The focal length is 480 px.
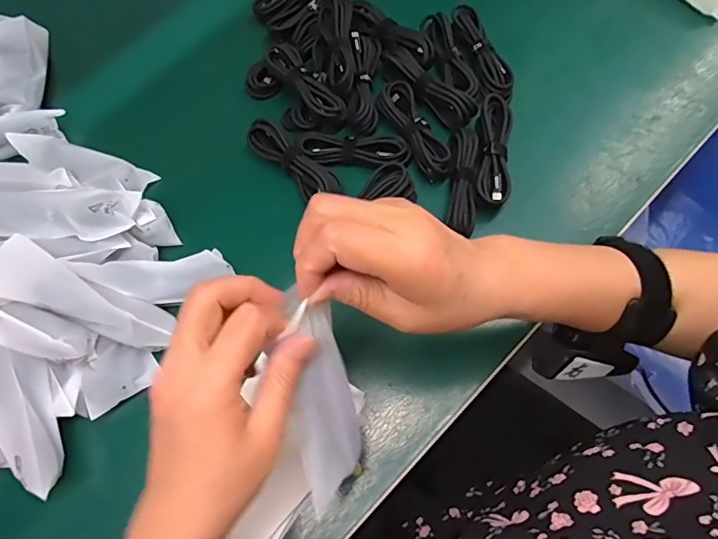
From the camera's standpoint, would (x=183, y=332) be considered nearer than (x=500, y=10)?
Yes

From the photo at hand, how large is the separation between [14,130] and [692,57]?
66.9cm

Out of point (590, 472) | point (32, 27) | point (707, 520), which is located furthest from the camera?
point (32, 27)

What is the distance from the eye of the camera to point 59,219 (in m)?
0.399

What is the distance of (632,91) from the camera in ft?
1.611

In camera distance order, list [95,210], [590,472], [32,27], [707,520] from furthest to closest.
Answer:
[32,27] > [95,210] > [590,472] > [707,520]

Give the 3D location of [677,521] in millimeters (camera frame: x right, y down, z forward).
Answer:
(138, 110, 219)

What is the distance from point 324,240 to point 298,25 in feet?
1.249

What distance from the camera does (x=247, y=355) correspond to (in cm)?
22.8

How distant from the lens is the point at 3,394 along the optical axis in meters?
0.356

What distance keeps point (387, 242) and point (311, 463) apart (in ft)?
0.491

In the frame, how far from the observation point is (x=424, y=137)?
0.456 meters

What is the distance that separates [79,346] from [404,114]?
0.347 metres

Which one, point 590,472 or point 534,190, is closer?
point 590,472

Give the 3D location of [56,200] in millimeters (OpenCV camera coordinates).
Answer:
(-257, -58, 397)

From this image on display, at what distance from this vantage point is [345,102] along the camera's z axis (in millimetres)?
473

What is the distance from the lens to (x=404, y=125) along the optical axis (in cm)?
46.3

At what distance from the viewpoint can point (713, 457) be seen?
245 millimetres

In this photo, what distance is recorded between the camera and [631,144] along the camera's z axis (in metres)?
0.460

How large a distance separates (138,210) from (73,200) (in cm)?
5.2

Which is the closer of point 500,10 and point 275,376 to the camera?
point 275,376

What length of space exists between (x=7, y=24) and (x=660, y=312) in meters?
0.672

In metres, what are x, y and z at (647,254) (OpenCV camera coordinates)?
(0.180, -0.009, 0.315)
